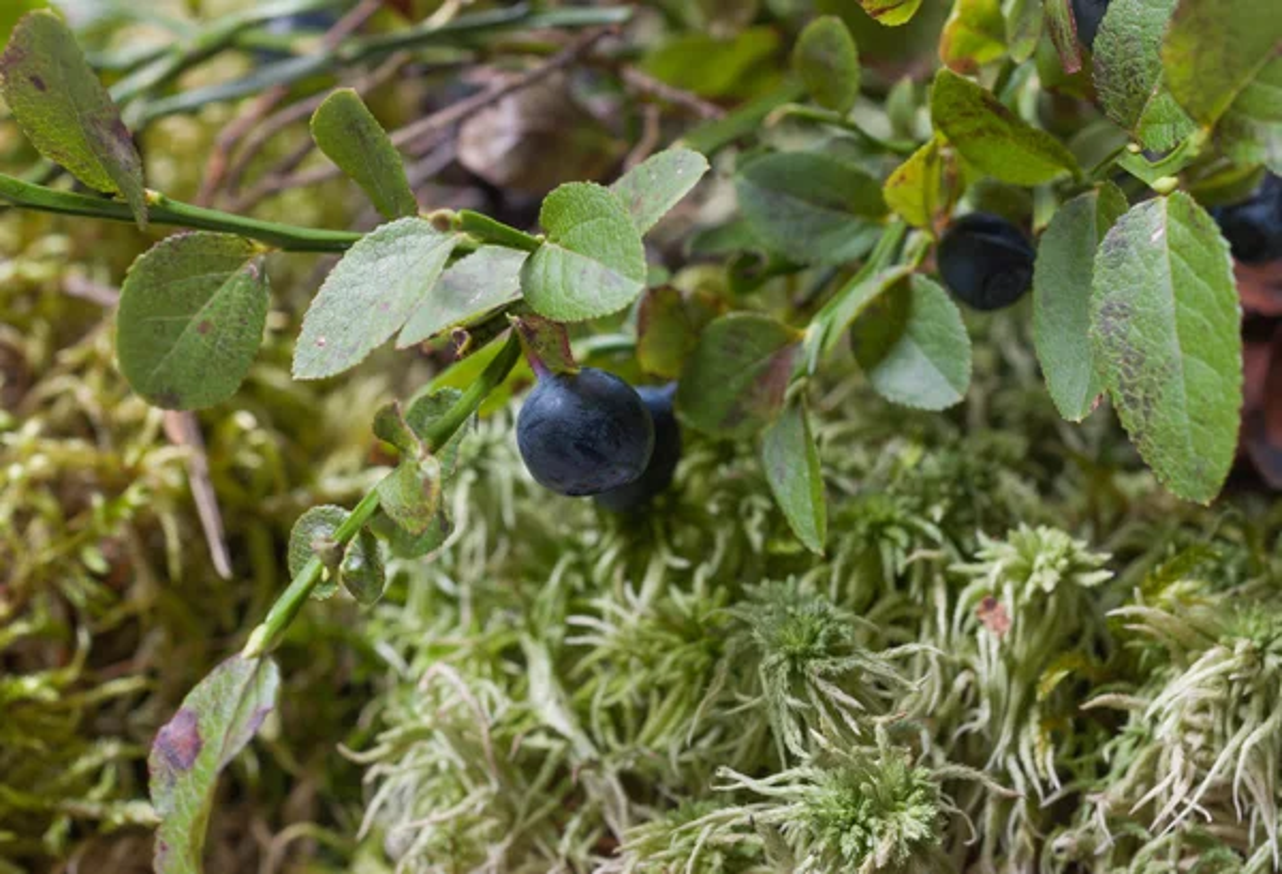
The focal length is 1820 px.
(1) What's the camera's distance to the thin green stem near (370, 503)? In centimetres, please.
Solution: 10.9 centimeters.
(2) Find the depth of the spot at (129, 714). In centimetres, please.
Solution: 15.5 centimeters.
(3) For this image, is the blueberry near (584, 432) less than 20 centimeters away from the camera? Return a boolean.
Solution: True
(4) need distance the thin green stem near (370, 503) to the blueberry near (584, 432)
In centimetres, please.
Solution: 1.4 centimeters.
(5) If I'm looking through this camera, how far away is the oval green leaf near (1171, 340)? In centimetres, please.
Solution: 10.1 centimeters.
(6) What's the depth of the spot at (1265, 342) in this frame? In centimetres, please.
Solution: 14.5 centimeters.
